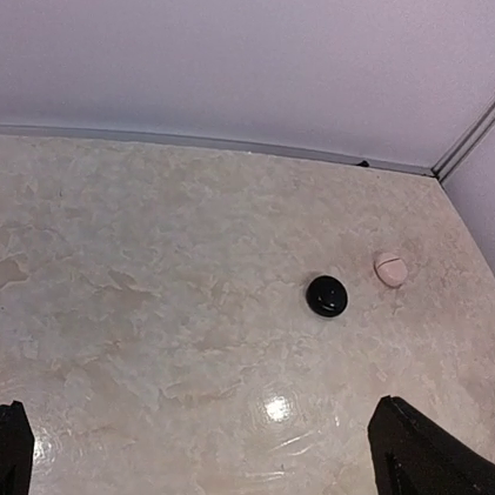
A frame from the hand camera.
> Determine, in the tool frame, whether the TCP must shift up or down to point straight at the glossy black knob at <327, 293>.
Down.
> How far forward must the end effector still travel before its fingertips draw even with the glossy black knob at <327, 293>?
0.301 meters.
